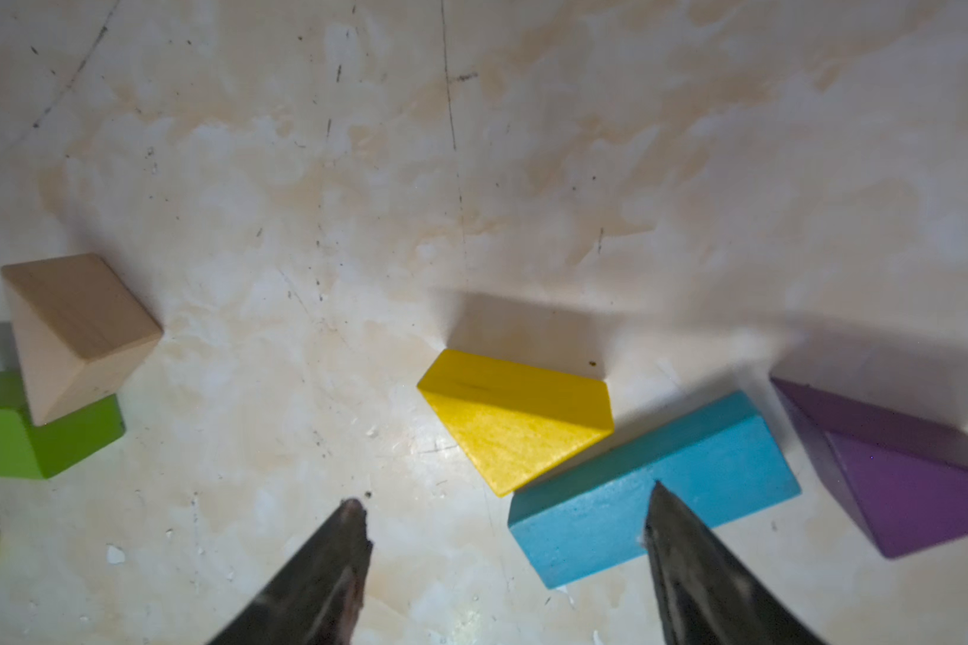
### I'm trying to figure out which is closer to the gripper's fingertips, the yellow wedge at pixel (519,424) or the purple wedge at pixel (923,489). Which is it?
yellow wedge

### Lateral avoidance of the teal bar: which direction should the gripper move?
left

